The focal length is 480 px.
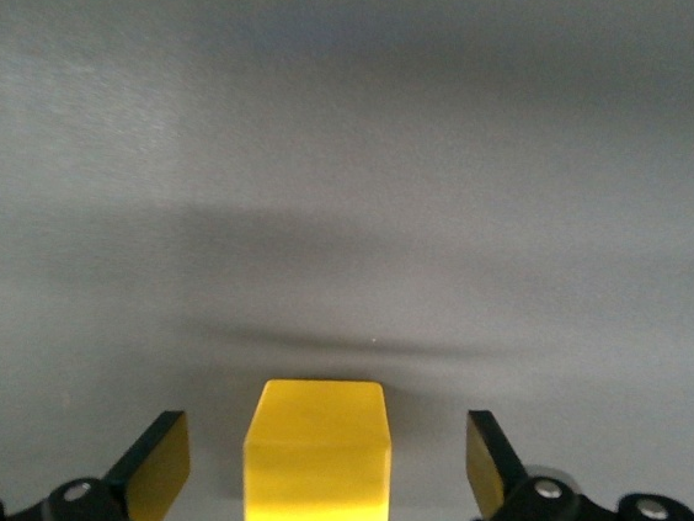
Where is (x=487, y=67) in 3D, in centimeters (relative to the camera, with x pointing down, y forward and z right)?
(-7.5, 18.2, 5.4)

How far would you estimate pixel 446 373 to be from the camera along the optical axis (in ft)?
0.672

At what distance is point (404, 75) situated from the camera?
0.182 m

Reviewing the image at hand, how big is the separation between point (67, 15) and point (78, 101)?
0.101ft

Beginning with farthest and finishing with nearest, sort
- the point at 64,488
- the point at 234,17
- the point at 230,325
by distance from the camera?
the point at 230,325 → the point at 234,17 → the point at 64,488

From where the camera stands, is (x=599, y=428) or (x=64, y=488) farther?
(x=599, y=428)

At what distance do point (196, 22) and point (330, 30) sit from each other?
5.0cm

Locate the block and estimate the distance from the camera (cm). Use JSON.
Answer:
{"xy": [319, 467], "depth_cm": 15.5}

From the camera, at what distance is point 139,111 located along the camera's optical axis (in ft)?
0.599

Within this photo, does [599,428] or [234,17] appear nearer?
[234,17]

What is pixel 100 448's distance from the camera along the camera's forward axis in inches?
8.18

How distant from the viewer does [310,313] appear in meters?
0.199

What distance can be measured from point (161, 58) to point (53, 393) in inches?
5.76

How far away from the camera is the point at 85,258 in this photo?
0.193 m

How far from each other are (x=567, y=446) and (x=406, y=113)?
162 mm

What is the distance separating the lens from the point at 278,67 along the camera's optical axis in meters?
0.181

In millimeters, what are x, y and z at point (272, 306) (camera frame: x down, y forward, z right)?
(19, 198, -31)

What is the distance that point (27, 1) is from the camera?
0.573ft
